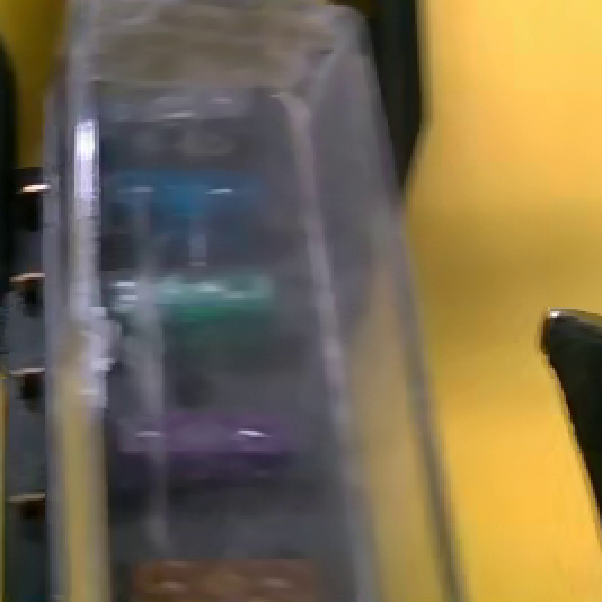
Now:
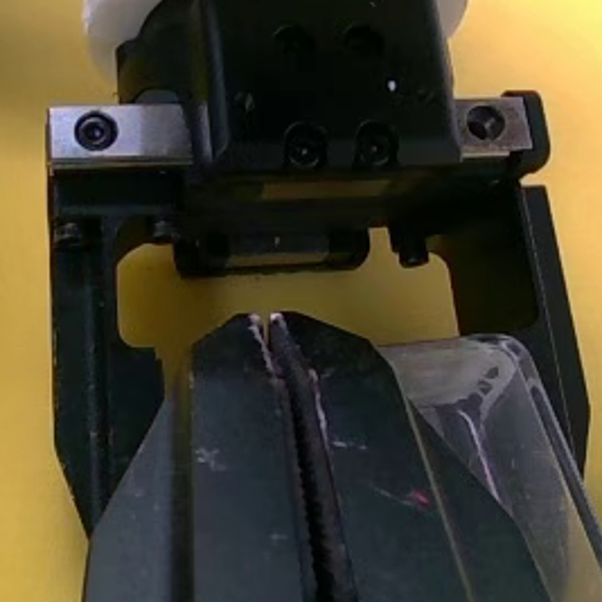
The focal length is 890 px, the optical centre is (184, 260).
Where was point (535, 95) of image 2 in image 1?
out of view
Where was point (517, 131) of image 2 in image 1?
out of view
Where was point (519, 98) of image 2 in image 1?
out of view
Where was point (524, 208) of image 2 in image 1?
out of view
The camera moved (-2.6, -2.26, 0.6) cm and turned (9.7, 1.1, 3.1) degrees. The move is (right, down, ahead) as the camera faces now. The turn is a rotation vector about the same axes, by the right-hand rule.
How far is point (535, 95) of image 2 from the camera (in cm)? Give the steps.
In image 1: out of view, so can't triangulate
Depth: about 13.2 cm
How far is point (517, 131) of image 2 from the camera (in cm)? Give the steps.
In image 1: out of view, so can't triangulate
Depth: about 12.9 cm
